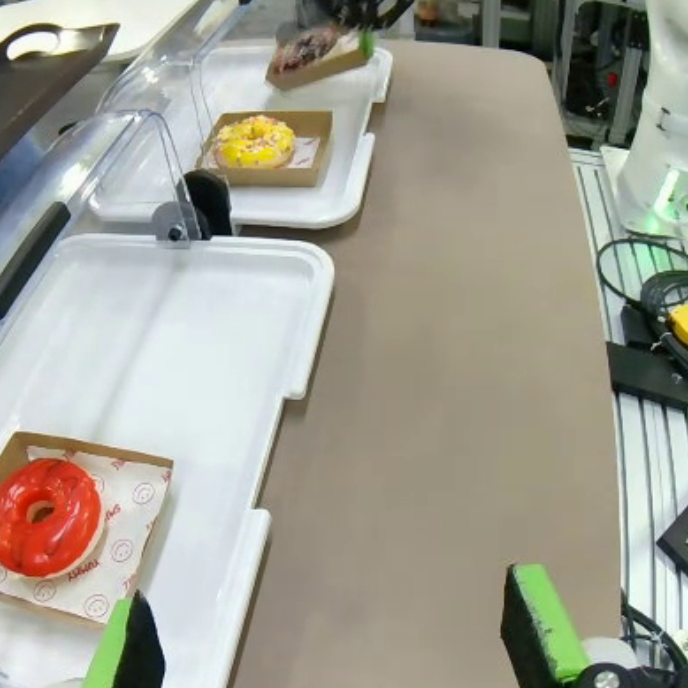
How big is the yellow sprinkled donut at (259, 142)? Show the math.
Real size ≈ 9.2 cm
Edges: (214, 141), (294, 141)
Size in the image = 294 − 214 = 80 px
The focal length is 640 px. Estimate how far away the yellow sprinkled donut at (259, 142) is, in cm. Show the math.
Distance = focal length × real size ÷ size in the image = 640 × 9.2 ÷ 80 = 73.6 cm
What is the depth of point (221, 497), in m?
0.46
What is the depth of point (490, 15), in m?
2.00
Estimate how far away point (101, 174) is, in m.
0.41
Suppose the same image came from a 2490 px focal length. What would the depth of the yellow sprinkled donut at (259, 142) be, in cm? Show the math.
Distance = focal length × real size ÷ size in the image = 2490 × 9.2 ÷ 80 = 286.4 cm
